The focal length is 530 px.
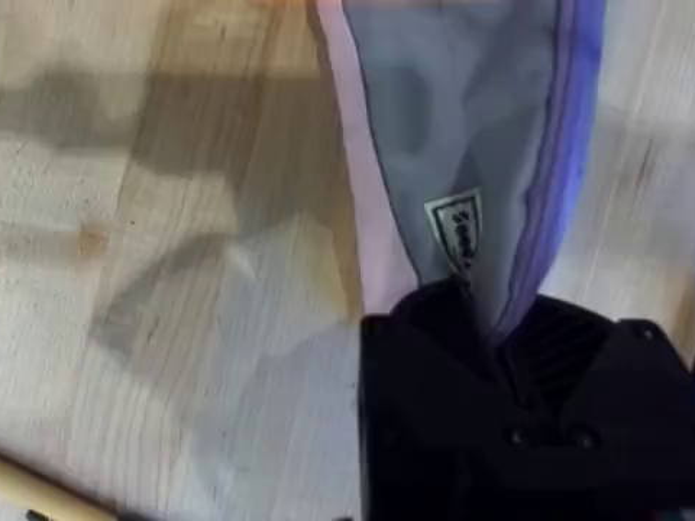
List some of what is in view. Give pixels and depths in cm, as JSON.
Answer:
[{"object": "wooden table", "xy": [110, 217], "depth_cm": 20.7}]

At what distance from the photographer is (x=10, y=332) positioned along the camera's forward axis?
0.201 meters

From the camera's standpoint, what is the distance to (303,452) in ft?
0.787

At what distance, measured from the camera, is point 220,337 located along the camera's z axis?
224 millimetres

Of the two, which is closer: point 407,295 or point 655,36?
point 407,295

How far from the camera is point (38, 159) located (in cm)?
19.7

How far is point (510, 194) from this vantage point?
168mm

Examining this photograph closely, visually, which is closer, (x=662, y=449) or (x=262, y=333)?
(x=662, y=449)

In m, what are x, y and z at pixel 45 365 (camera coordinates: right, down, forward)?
(-0.117, 0.041, 0.205)

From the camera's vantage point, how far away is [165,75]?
0.679 ft

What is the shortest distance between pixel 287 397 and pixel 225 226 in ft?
0.264

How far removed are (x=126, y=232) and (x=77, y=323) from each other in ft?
0.133

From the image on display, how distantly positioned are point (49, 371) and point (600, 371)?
0.641ft

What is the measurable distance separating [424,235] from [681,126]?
0.185 m

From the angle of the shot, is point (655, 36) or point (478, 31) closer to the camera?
point (478, 31)

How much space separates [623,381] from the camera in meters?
0.138

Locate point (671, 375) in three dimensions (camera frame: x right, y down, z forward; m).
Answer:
(0.086, 0.031, 0.140)

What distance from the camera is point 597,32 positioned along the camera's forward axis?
15.6 centimetres
